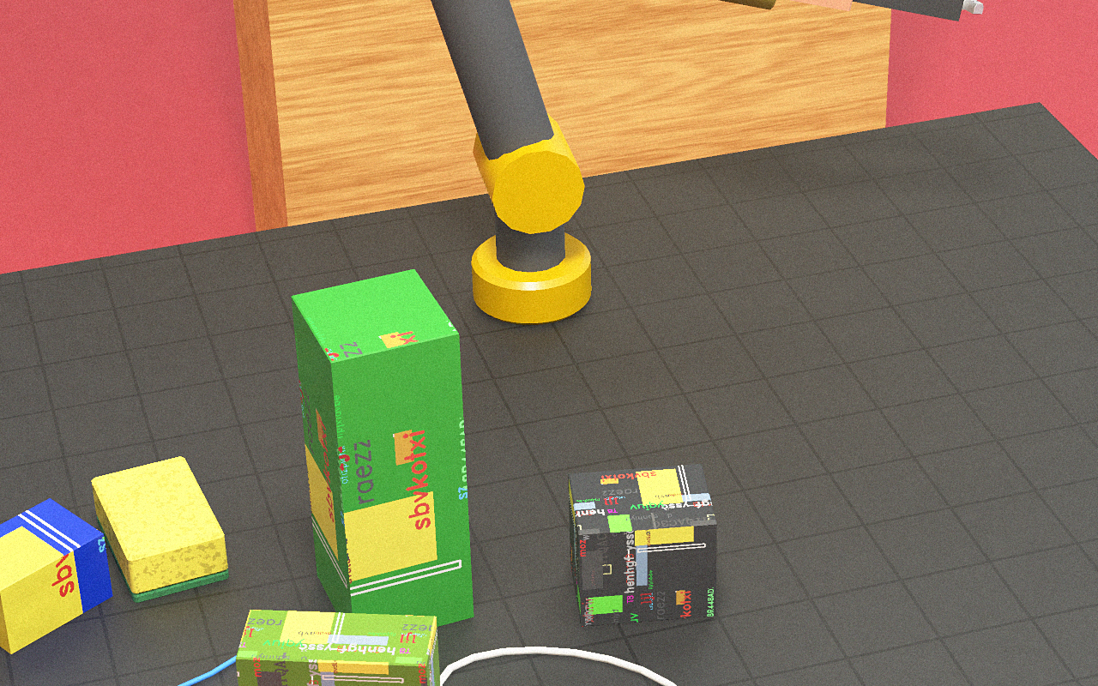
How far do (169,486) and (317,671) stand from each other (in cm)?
38.0

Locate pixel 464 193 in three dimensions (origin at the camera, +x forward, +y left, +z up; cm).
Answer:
(283.6, 9.3, 16.5)

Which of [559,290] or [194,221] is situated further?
[194,221]

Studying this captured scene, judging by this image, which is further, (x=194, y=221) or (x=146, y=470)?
(x=194, y=221)

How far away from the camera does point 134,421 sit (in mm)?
1706

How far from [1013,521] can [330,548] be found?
423 mm

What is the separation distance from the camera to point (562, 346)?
1771 mm

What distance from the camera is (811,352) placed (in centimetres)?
175.6

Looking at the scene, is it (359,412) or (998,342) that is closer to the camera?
(359,412)

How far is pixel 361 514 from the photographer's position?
1452 millimetres

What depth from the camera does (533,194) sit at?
174.2 centimetres

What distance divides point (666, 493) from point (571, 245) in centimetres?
35.2

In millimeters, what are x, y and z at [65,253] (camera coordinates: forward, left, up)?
(3196, 601, 111)

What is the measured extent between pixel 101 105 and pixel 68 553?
2104mm

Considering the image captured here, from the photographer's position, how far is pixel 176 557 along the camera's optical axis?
1.535 metres

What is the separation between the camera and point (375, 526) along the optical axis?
4.790 feet

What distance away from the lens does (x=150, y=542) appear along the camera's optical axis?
1536mm
